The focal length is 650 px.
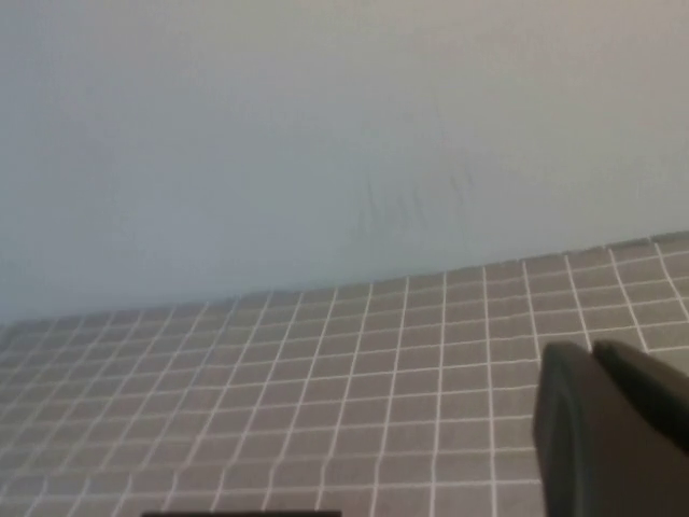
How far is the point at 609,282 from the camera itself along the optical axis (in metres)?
0.726

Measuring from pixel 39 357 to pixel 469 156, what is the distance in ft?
2.037

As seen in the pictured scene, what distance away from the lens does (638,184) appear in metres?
0.734

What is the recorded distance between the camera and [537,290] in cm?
74.7

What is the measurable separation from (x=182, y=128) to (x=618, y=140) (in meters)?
0.498

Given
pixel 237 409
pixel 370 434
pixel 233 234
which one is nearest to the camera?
pixel 370 434

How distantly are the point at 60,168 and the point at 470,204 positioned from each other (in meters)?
0.525

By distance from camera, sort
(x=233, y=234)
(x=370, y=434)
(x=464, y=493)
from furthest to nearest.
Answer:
(x=233, y=234) → (x=370, y=434) → (x=464, y=493)

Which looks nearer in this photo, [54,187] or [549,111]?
[549,111]

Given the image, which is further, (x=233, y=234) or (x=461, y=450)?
(x=233, y=234)

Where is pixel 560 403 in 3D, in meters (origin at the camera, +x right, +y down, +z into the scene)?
(0.036, 0.022, 0.103)

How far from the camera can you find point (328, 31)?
2.281 feet

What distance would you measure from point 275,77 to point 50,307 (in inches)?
20.09

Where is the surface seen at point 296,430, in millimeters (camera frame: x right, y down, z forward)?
(-38, 160, 632)

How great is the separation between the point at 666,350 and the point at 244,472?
40.9 cm

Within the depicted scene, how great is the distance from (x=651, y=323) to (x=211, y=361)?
1.583 ft

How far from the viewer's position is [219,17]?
0.707 meters

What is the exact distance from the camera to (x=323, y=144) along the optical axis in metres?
0.763

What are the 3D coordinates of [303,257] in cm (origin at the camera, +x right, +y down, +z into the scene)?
(-4.3, -1.0, 85.1)

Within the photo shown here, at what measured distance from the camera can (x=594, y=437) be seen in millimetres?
80

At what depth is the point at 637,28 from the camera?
0.648 m

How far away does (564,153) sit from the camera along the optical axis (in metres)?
0.725
